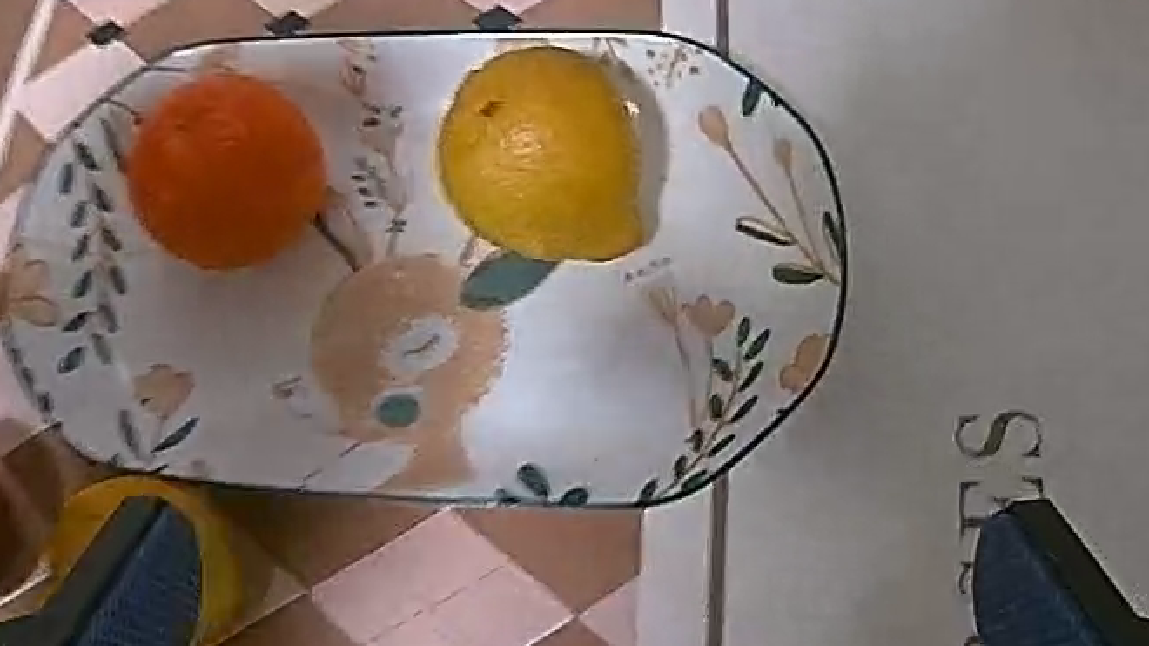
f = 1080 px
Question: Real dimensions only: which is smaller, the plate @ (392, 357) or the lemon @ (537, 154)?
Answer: the lemon

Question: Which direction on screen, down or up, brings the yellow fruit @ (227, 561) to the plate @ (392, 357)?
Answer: up

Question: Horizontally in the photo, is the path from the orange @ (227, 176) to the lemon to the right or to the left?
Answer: right

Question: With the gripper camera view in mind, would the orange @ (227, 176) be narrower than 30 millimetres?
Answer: no

